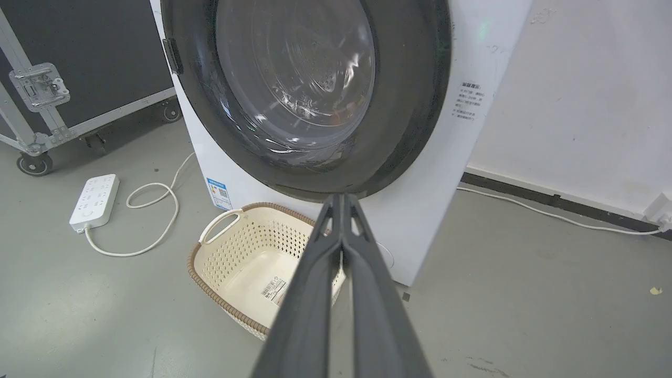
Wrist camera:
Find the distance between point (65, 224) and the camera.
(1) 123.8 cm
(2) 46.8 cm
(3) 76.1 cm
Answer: (3) 76.1 cm
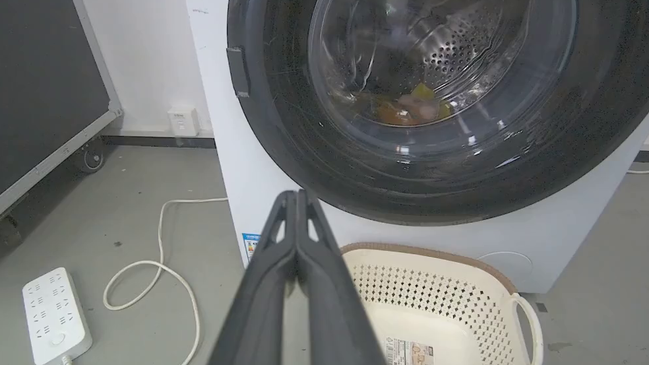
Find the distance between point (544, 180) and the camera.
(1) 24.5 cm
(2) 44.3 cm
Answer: (2) 44.3 cm
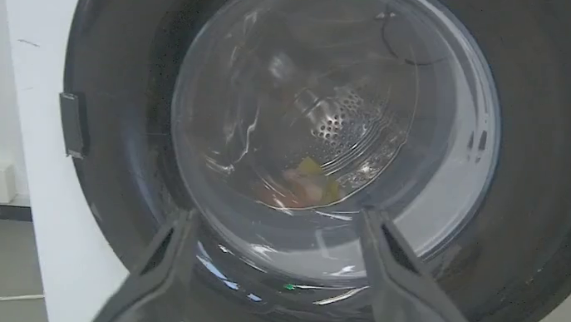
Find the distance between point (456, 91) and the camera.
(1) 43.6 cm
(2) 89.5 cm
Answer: (1) 43.6 cm
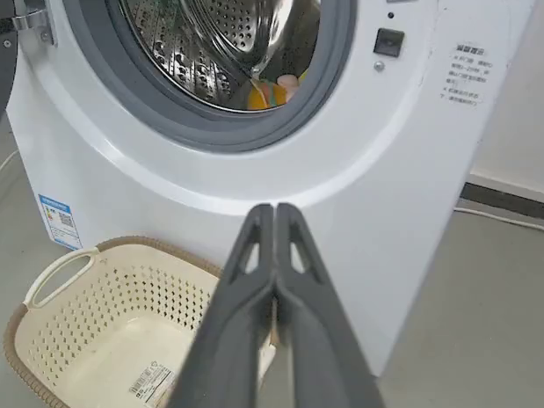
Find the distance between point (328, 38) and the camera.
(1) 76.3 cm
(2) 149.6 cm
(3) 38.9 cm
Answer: (3) 38.9 cm
